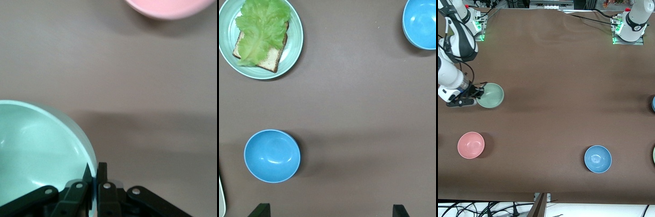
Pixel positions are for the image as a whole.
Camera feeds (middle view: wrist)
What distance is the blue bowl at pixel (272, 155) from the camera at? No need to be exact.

54 cm

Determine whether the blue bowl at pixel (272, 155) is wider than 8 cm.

Yes

